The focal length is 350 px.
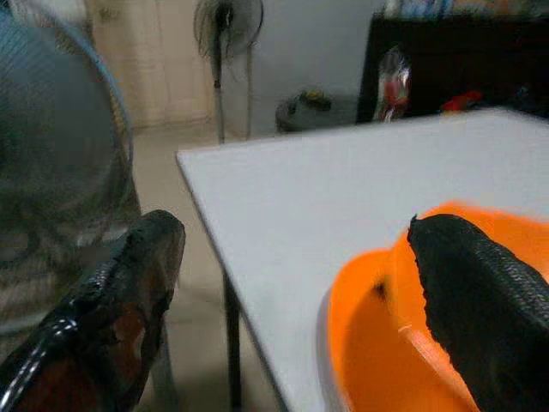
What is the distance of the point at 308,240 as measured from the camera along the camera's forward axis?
35.9cm

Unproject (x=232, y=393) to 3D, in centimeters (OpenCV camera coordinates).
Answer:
(-9.2, 42.1, 76.4)

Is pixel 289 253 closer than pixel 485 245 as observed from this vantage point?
No

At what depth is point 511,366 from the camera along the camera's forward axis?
6.2 centimetres

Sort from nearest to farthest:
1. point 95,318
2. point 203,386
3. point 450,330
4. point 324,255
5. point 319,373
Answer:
1. point 95,318
2. point 450,330
3. point 319,373
4. point 324,255
5. point 203,386

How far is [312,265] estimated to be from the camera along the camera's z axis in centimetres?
32.2

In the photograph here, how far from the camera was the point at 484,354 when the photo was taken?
69mm

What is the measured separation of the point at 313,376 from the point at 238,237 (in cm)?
17.1

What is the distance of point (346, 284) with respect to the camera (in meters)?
0.268

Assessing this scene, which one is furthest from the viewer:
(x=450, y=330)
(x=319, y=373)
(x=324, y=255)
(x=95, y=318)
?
(x=324, y=255)

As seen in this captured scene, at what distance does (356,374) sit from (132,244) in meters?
0.187

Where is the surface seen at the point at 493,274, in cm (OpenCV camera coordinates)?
(4.2, 1.4, 6.7)

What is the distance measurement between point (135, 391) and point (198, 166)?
0.444 meters

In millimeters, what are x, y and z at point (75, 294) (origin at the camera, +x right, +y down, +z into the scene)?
(-35, 16, 61)

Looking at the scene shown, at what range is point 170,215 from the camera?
0.096 m

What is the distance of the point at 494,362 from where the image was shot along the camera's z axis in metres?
0.066

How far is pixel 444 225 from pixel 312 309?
0.207 m

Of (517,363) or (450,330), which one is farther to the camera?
(450,330)

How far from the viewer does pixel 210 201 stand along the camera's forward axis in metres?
0.426

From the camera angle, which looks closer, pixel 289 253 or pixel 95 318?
pixel 95 318

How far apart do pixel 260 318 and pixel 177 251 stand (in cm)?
18.8

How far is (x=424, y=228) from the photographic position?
8.9 centimetres
